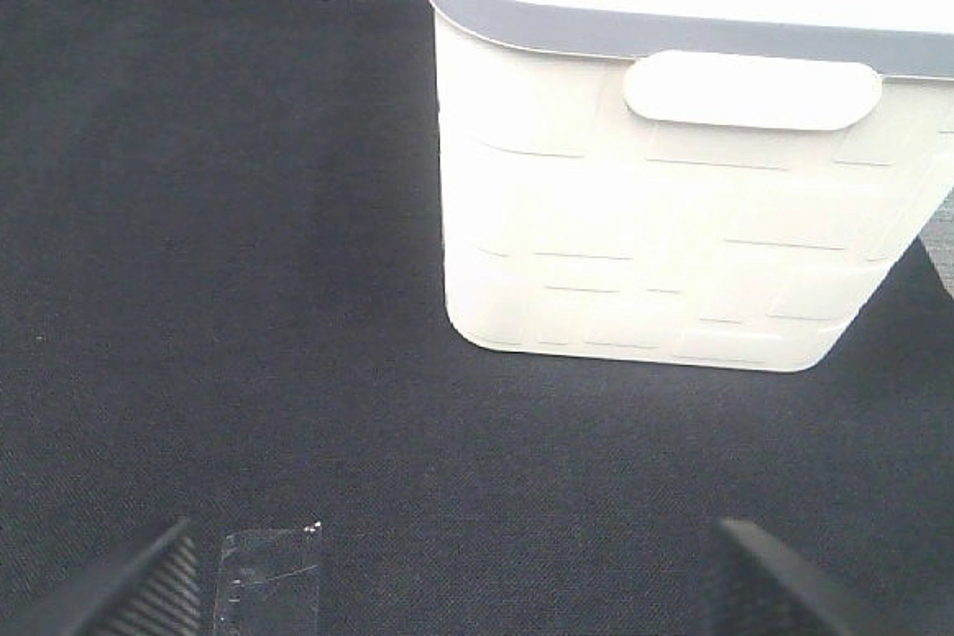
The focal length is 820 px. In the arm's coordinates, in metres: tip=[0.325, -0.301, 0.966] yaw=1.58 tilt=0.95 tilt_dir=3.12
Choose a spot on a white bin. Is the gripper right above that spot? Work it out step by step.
White bin: at (680, 198)
Going straight down, the gripper lands: below the image
Error right in the image ≈ 0.108 m
Error up in the image ≈ 0.212 m
Image right, in the arm's axes = (cos(yaw), sin(yaw)) = (cos(1.58), sin(1.58)) = (-0.009, 1.000)
Image up, in the arm's axes = (-sin(yaw), cos(yaw)) = (-1.000, -0.009)
Move = error right × image right + error up × image up = 0.108 × (-0.009, 1.000) + 0.212 × (-1.000, -0.009) = (-0.213, 0.106) m
Target = tip + move = (0.325, -0.301) + (-0.213, 0.106) = (0.112, -0.195) m
Length of the move = √((-0.213)² + 0.106²) = 0.238 m
Lined up (within 0.02 m)? 0.238 ≥ 0.02, so no
